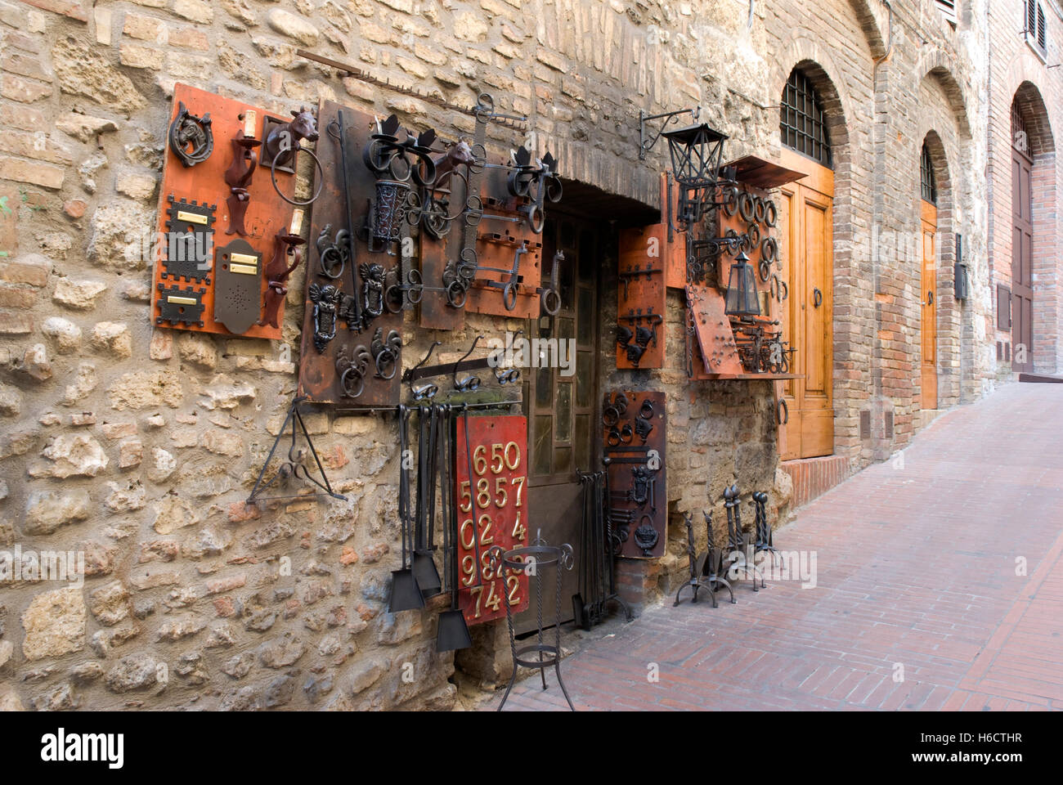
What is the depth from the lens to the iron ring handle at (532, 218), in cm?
415.2
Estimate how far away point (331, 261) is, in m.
3.15
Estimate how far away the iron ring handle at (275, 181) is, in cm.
298.2
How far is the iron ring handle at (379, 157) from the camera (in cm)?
327.0
